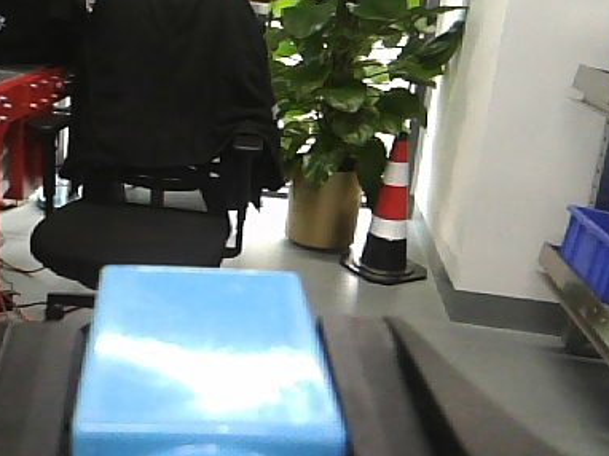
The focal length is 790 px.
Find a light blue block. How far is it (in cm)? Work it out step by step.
Pixel: (209, 364)
Endpoints: (74, 418), (343, 418)
Apparent span = 343 - 74 = 269 px
Physical span ≈ 2.8 cm
Distance from the camera = focal length × physical span / apparent span = 790 × 2.8 / 269 = 8.2 cm
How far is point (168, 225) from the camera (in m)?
2.042
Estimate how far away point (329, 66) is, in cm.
268.7
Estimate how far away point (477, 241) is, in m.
2.382
